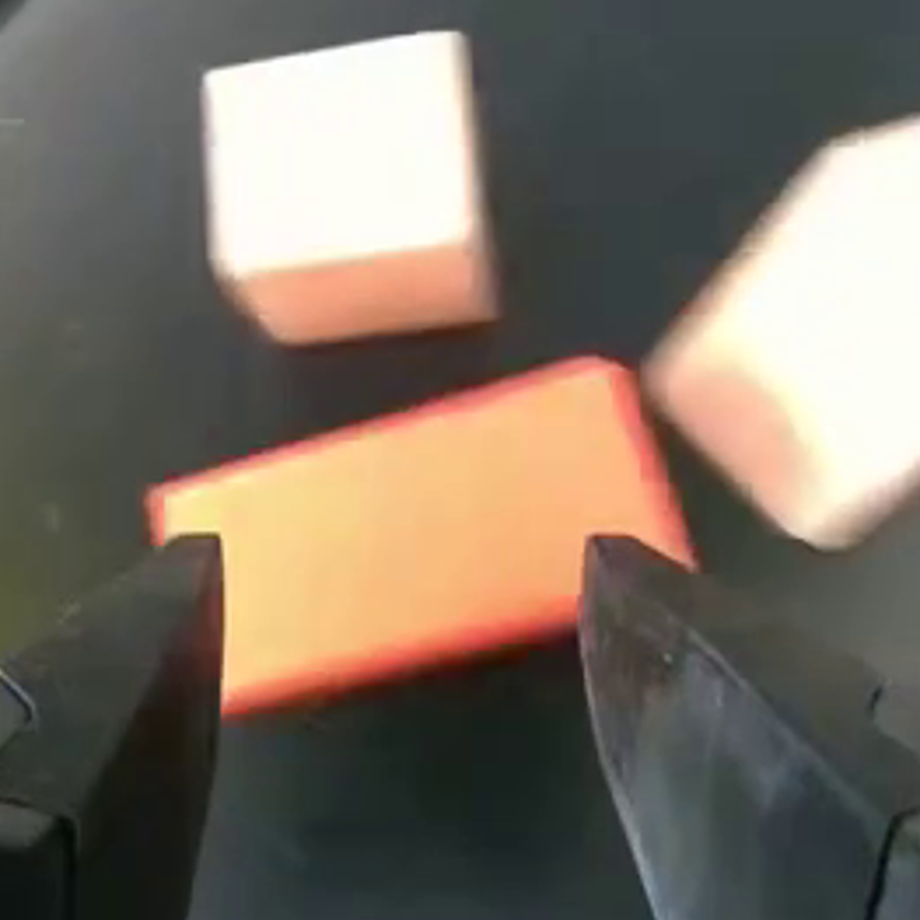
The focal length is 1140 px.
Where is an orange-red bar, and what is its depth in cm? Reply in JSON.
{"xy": [414, 543], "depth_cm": 13.0}
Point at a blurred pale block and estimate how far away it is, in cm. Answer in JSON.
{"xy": [900, 316], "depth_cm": 12.7}
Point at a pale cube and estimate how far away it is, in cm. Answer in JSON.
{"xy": [348, 183], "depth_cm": 13.3}
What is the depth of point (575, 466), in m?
0.13
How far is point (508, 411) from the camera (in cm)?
13.1
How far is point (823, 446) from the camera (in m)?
0.14
